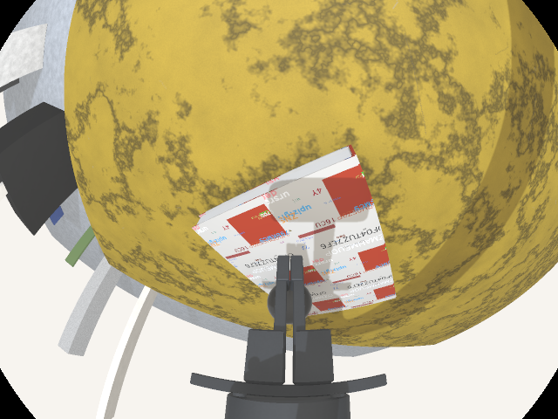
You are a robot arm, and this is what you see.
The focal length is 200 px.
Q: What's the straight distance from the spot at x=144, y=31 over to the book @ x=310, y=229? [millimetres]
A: 181 millimetres
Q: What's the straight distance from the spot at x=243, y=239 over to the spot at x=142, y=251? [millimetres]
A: 188 millimetres
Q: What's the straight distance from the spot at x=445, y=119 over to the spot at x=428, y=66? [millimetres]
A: 36 millimetres
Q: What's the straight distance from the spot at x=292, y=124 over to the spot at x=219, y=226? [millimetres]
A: 92 millimetres
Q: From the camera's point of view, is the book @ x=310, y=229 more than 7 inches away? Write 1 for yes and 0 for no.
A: 0
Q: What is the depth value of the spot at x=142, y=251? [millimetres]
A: 235 millimetres
